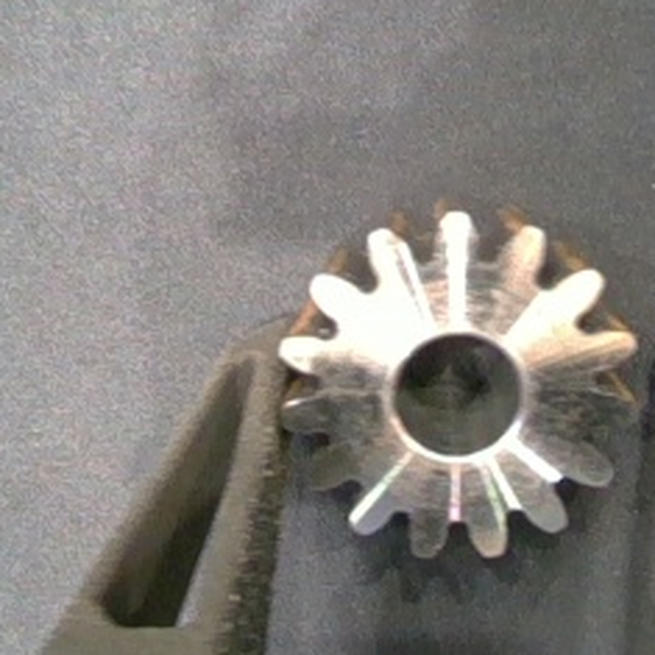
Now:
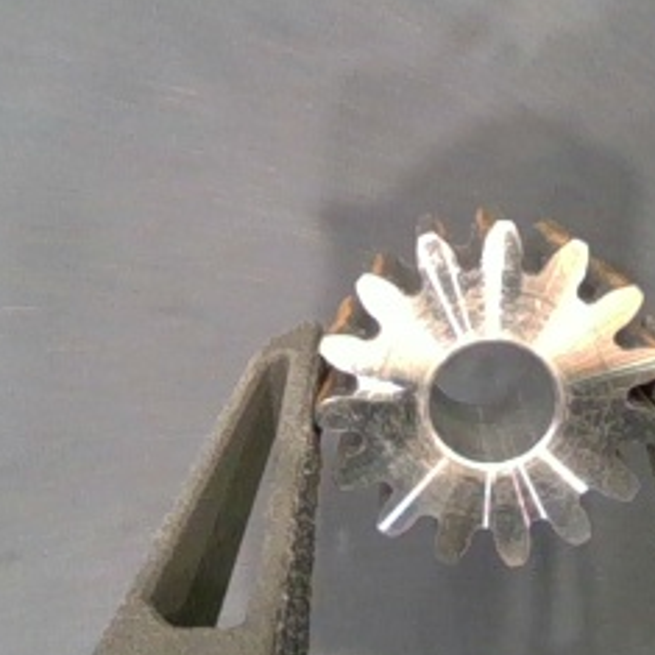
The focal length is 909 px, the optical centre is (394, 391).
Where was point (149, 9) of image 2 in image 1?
out of view
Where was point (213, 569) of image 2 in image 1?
on the gripper
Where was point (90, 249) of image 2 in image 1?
out of view
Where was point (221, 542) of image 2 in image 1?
on the gripper
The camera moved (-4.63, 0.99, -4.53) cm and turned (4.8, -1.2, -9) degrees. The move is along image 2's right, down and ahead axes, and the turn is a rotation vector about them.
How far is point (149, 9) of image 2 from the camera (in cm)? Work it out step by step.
In image 1: out of view, so can't triangulate
Depth by eye: about 16.8 cm
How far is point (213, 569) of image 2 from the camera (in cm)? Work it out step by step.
In image 1: it moves with the camera, so can't triangulate
Depth by eye: about 8.7 cm
